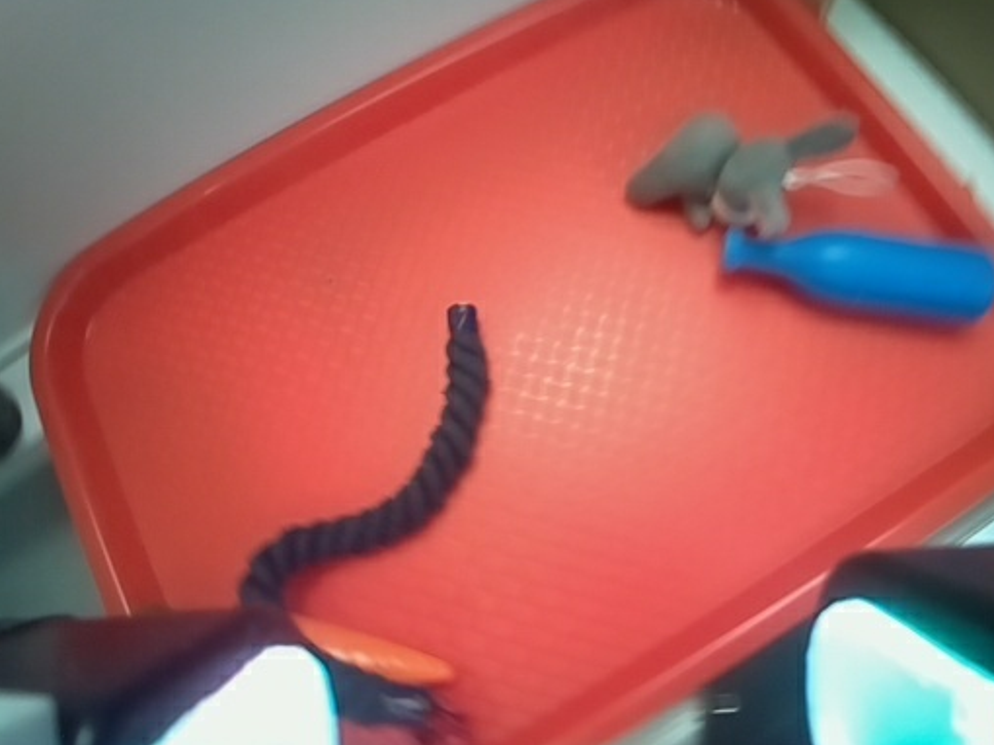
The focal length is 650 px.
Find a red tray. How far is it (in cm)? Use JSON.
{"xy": [805, 476], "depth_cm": 25.9}
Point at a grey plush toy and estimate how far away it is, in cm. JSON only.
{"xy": [737, 170], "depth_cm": 25.4}
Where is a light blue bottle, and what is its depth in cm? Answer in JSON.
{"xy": [876, 275], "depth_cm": 25.4}
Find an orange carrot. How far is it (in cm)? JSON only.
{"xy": [377, 656], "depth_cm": 24.0}
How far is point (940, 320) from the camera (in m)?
0.262
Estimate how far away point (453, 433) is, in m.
0.263
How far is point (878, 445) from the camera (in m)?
0.260
